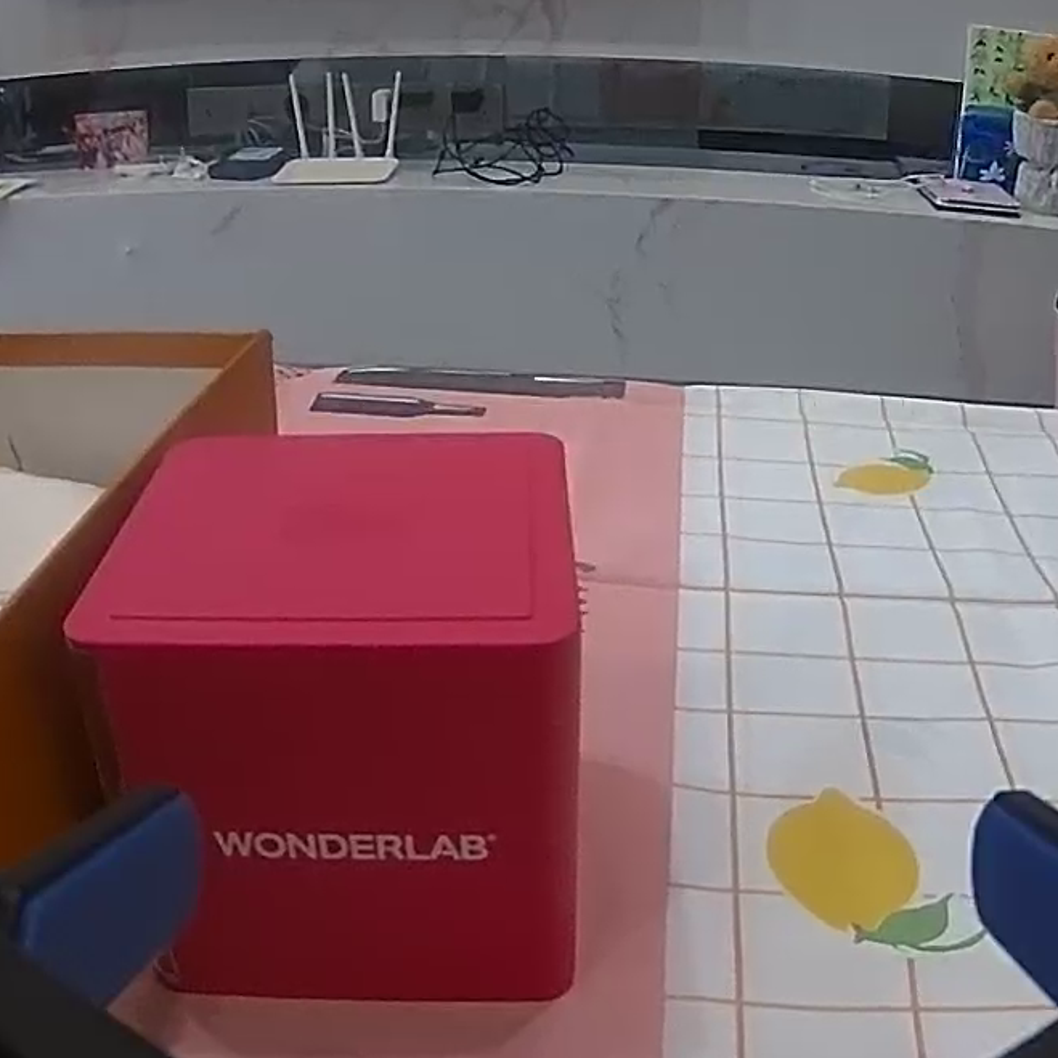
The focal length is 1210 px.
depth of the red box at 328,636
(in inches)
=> 10.0 inches.
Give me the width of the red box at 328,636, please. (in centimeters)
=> 10.8 centimeters.
